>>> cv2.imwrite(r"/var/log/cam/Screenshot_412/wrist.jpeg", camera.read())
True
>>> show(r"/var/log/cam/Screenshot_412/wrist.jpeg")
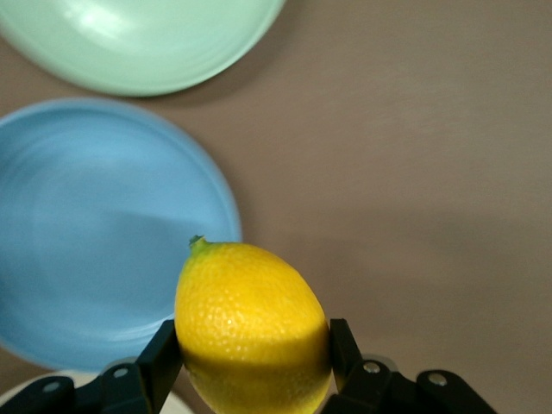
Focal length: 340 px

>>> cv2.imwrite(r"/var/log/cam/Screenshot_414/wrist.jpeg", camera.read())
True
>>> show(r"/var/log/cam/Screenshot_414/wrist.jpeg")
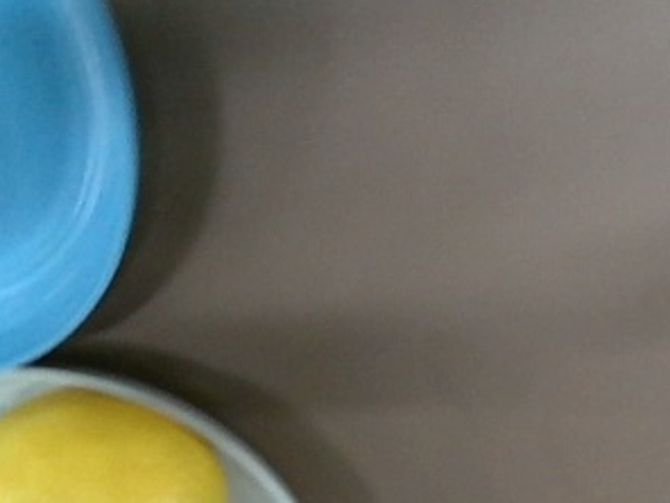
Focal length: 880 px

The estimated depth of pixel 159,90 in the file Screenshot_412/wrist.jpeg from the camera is 228 mm.
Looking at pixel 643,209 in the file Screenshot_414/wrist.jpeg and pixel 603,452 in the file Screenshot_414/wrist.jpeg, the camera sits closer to pixel 643,209 in the file Screenshot_414/wrist.jpeg.
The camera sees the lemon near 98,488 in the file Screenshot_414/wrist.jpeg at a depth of 285 mm.
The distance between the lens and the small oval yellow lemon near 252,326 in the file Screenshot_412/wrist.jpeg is 131 mm.
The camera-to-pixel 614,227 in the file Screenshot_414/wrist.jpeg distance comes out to 257 mm.
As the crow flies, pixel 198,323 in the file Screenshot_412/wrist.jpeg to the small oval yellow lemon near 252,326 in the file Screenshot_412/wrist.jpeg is 22 mm.
